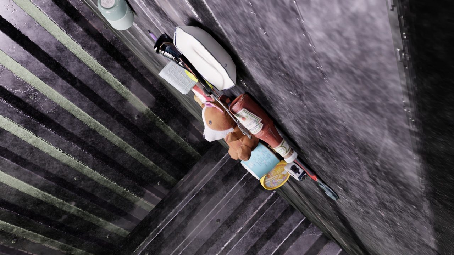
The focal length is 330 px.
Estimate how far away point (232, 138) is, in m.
0.867
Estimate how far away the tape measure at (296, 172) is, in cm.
103.4
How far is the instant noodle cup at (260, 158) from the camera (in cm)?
98.3
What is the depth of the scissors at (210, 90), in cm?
77.0
